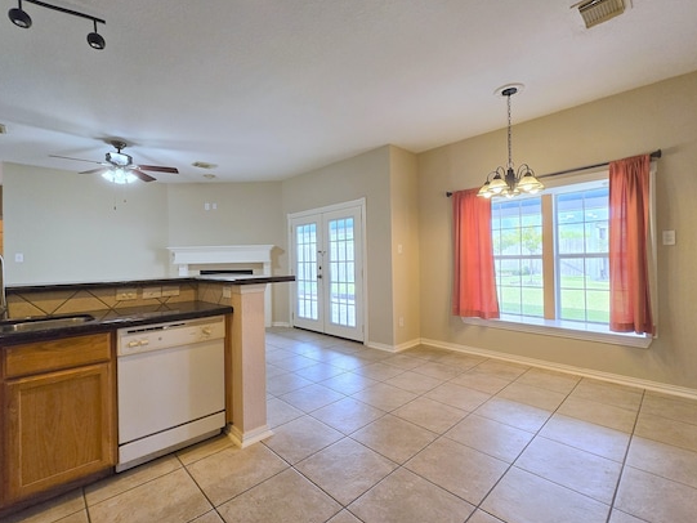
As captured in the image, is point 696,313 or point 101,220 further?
point 101,220

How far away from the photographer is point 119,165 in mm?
3749

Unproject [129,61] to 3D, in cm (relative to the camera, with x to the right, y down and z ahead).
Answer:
(-163, -149, 234)

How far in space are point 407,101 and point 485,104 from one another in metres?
0.79

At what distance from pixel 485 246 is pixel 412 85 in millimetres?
2014

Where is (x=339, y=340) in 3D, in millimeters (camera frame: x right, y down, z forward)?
(-144, 1208, 4867)

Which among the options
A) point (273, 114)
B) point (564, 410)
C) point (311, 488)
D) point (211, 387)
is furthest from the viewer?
point (273, 114)

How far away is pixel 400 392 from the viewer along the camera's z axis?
2934mm

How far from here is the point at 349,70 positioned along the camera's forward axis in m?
2.53

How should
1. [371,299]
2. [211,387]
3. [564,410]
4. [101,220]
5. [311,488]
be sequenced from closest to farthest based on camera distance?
[311,488]
[211,387]
[564,410]
[371,299]
[101,220]

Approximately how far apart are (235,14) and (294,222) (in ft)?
12.9

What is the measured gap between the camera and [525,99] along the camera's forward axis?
3080 millimetres

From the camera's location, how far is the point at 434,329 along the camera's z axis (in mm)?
4401

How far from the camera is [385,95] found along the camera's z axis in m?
2.95

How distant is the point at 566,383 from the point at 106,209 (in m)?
7.05

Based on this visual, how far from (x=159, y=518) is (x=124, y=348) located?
34.2 inches

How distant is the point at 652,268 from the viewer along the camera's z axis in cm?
284

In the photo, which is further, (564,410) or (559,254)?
(559,254)

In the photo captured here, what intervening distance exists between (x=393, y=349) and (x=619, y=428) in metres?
2.31

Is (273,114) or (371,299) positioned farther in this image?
(371,299)

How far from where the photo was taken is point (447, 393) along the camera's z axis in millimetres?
2884

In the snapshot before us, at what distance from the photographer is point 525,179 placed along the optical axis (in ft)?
8.66

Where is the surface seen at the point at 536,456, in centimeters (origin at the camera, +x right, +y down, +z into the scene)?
(116, 120, 199)
